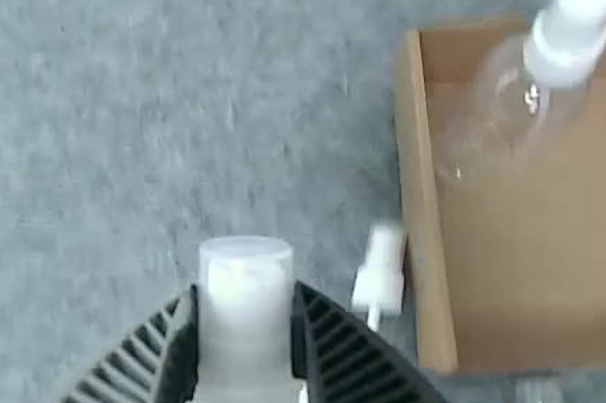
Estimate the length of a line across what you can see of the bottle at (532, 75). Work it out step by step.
True size ≈ 4.7 cm
Opposite edges: (500, 45), (573, 113)
Size in pixels = √((573 - 500)² + (113 - 45)²) = 100 px
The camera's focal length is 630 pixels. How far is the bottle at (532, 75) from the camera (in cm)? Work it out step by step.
Depth = focal length × true size / size in pixels = 630 × 4.7 / 100 = 29.6 cm
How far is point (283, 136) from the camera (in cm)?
38.7
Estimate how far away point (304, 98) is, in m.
0.394
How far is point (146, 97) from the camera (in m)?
0.400
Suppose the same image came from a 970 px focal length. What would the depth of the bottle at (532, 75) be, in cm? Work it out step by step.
Depth = focal length × true size / size in pixels = 970 × 4.7 / 100 = 45.6 cm
